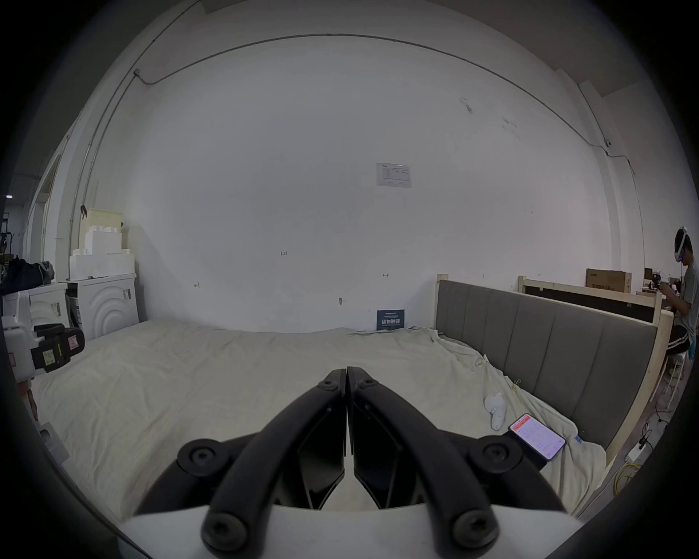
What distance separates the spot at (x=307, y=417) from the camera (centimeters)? 6.2 centimetres
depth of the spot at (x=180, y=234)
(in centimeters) 112.8 centimetres
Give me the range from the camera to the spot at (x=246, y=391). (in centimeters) 54.3 centimetres
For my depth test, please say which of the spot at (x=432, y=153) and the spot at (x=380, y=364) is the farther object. the spot at (x=432, y=153)
